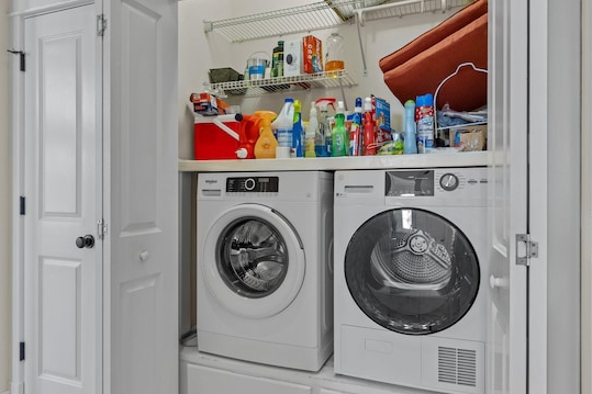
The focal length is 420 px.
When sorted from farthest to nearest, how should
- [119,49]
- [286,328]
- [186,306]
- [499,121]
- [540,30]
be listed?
[186,306] → [286,328] → [119,49] → [499,121] → [540,30]

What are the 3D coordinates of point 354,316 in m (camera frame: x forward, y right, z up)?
(1.80, 0.25, -0.51)

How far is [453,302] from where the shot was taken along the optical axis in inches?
65.4

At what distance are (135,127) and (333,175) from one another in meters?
0.91

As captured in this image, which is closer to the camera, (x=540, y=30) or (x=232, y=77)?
(x=540, y=30)

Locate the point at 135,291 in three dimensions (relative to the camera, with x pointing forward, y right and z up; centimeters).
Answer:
(171, -66, -39)

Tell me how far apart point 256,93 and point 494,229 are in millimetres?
1899

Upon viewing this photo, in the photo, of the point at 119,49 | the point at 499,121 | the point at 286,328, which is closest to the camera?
the point at 499,121

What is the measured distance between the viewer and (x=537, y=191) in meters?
0.92

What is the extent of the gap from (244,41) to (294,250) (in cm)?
170

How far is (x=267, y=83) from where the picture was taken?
248 centimetres

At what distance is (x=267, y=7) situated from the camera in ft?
9.23

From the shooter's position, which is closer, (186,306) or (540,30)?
(540,30)

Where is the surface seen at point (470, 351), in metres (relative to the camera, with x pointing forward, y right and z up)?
(1.62, 0.66, -0.59)

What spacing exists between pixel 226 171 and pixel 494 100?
48.0 inches

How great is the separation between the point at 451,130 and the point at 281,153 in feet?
2.59

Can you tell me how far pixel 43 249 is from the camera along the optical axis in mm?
1948

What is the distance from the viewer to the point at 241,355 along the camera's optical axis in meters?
1.96

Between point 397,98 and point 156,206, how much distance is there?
54.7 inches

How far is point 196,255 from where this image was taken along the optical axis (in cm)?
230

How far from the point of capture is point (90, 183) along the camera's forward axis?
1818mm

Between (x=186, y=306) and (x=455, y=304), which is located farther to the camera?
(x=186, y=306)

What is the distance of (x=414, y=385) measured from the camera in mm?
1699
